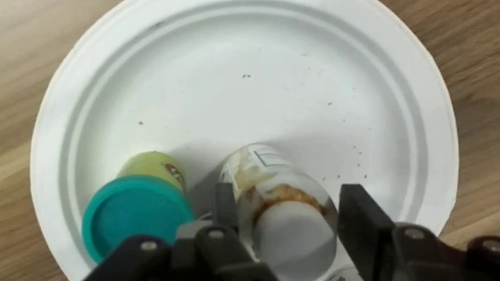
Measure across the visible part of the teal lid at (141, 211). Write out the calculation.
True size ≈ 4.7 cm
Edges: (82, 227), (185, 200)
Apparent size = √((185 - 82)² + (227 - 200)²) = 106 px
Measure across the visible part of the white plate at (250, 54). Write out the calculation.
True size ≈ 20.2 cm
Edges: (32, 140), (443, 82)
Apparent size = √((443 - 32)² + (140 - 82)²) = 415 px
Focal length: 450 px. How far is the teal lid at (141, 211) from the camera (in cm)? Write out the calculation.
Depth = focal length · true size / apparent size = 450 · 4.7 / 106 = 20.0 cm
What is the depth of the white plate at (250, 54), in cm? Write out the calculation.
Depth = focal length · true size / apparent size = 450 · 20.2 / 415 = 21.9 cm
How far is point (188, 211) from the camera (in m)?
0.195
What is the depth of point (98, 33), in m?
0.202
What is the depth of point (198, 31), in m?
0.216
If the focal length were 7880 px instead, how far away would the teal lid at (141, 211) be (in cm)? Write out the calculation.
Depth = focal length · true size / apparent size = 7880 · 4.7 / 106 = 349.4 cm
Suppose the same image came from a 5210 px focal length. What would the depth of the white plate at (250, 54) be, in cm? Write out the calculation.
Depth = focal length · true size / apparent size = 5210 · 20.2 / 415 = 253.6 cm
